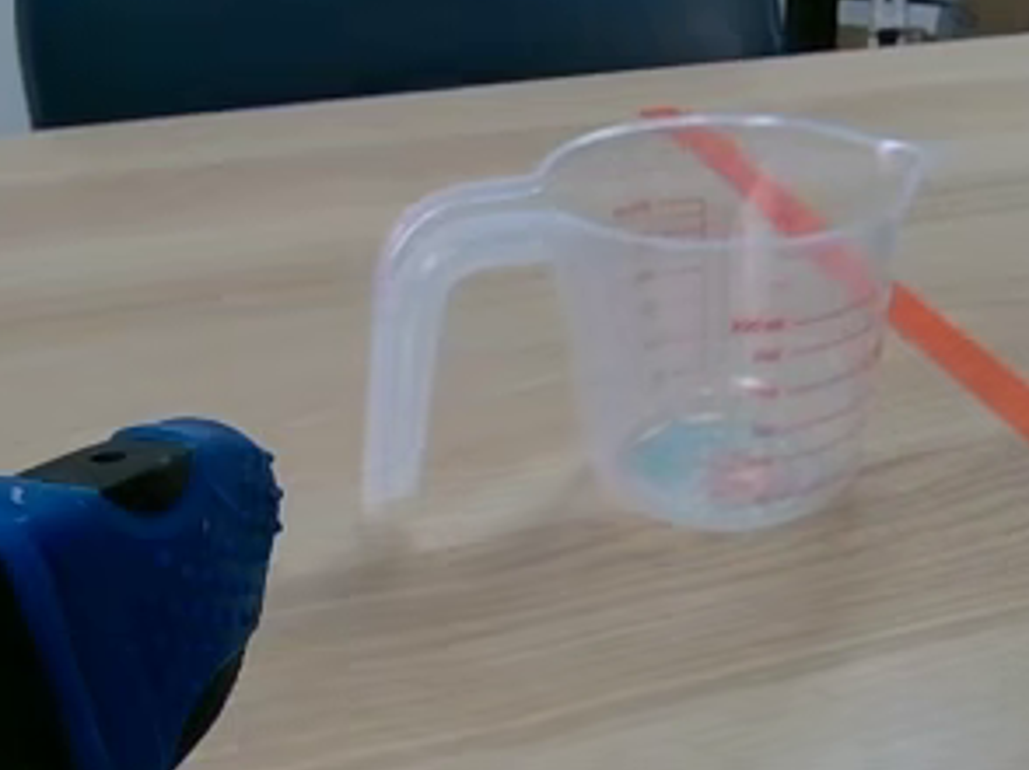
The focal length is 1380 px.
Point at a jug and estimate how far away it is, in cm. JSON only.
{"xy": [722, 246], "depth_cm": 30.1}
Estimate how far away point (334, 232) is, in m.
0.525
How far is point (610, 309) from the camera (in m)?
0.320
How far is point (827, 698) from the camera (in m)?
0.304
